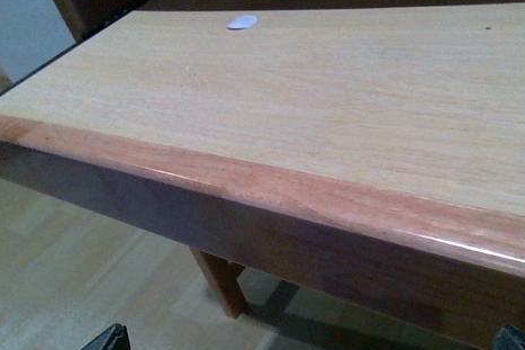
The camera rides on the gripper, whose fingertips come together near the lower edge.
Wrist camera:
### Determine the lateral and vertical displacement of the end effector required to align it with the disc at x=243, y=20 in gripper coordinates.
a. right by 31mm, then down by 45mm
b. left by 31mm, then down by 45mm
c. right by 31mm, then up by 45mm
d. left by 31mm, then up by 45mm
d.

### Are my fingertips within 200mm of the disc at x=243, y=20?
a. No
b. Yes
a.

